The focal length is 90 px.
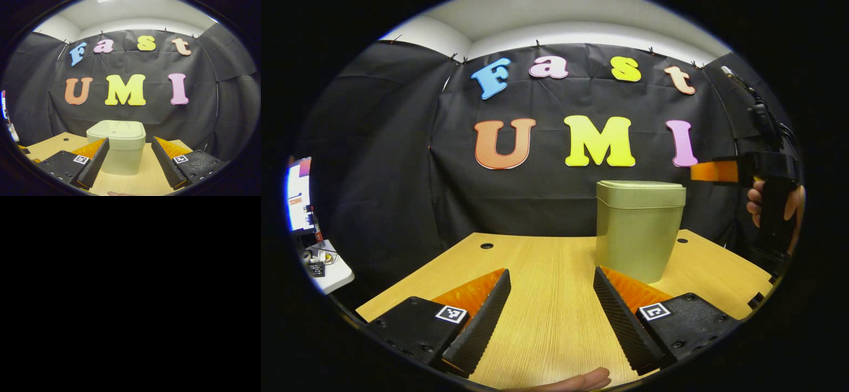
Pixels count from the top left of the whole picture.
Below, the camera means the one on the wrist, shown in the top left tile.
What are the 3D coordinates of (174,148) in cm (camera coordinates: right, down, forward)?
(6.2, 7.9, 9.1)

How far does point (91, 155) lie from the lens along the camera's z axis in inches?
2.98

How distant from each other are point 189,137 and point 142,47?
110.1 centimetres

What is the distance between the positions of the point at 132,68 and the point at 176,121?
0.656 m

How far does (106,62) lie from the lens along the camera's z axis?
762mm

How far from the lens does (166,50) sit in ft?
2.279

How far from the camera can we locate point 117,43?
2.507 feet

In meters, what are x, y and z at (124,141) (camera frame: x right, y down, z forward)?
(-0.017, 0.138, 0.218)

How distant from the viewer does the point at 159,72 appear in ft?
2.316

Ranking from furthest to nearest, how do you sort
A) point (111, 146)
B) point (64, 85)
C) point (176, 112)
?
point (64, 85), point (176, 112), point (111, 146)

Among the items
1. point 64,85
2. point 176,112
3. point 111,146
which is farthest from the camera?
point 64,85

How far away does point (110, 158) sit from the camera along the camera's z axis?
0.735 ft

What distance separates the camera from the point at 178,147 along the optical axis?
9.1cm

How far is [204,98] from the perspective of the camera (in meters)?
0.579

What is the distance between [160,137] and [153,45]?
3.317ft

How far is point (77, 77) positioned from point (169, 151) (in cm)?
94.7

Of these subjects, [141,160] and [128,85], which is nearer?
[141,160]

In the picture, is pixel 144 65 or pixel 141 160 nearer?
pixel 141 160

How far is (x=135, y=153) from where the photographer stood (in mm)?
223

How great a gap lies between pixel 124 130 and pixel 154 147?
172 millimetres

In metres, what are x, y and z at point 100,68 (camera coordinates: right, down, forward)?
(-0.293, -0.323, 0.765)

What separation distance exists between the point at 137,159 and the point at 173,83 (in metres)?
0.664

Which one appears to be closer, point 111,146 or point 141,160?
point 111,146
